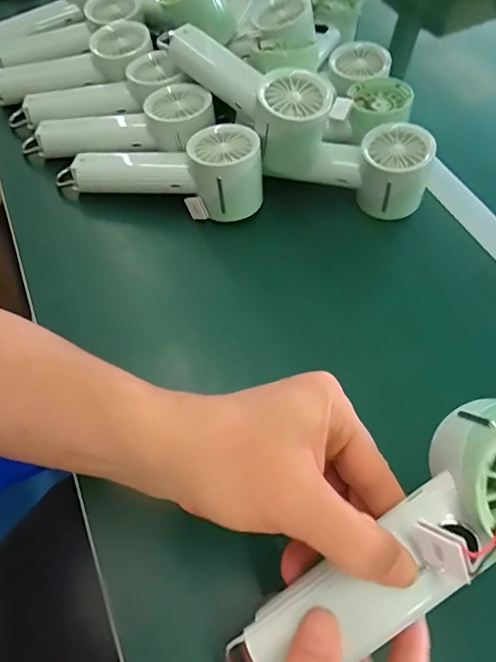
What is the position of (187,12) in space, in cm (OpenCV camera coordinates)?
(-6.6, -35.2, 50.9)

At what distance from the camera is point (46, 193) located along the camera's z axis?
462 mm

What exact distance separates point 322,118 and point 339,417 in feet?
0.880

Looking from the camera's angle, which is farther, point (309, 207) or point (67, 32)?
point (67, 32)

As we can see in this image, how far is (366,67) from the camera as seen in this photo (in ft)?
1.570

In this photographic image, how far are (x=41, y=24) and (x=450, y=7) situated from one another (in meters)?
0.847

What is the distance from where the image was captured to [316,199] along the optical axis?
45.0 cm

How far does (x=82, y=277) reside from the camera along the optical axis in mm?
458

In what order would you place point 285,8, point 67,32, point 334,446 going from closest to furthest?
1. point 334,446
2. point 285,8
3. point 67,32

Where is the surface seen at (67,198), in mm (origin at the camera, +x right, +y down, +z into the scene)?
(-175, -128, 447)

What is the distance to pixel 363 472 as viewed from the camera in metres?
0.219

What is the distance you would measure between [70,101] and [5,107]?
79 millimetres

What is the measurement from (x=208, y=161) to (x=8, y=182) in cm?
23.3

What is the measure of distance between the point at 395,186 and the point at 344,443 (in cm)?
27.2

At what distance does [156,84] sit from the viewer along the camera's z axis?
17.31 inches

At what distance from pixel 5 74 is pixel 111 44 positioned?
12.2 cm

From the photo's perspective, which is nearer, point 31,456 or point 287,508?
point 287,508

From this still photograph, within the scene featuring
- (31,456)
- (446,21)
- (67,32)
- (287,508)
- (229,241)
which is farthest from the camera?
(446,21)

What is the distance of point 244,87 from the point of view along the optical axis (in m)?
0.462

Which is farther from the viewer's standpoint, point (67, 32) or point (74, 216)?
point (67, 32)

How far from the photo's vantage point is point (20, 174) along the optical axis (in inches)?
18.67

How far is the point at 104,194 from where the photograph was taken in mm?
434

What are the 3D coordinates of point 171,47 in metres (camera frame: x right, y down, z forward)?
(-0.072, -0.265, 0.433)
